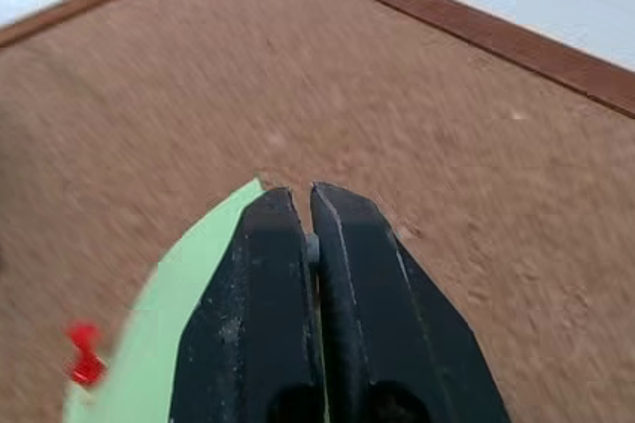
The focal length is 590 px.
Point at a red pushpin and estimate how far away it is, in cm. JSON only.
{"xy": [90, 367], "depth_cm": 13.4}
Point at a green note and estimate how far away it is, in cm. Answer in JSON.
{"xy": [115, 422], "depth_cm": 12.1}
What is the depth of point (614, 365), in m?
0.12
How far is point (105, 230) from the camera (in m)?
0.17
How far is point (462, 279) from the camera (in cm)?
14.0
